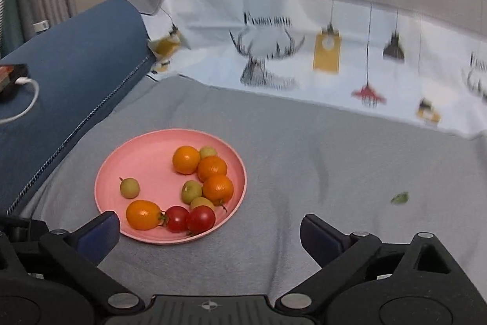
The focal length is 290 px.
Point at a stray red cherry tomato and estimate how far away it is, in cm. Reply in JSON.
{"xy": [201, 219], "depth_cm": 31.4}
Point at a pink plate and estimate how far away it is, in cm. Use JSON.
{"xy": [144, 159], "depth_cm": 43.0}
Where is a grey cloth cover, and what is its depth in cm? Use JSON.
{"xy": [334, 164], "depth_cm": 41.6}
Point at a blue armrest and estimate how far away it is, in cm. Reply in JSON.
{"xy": [88, 61], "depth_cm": 46.7}
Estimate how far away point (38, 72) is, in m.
0.381
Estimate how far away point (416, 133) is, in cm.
45.3
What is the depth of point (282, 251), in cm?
31.1
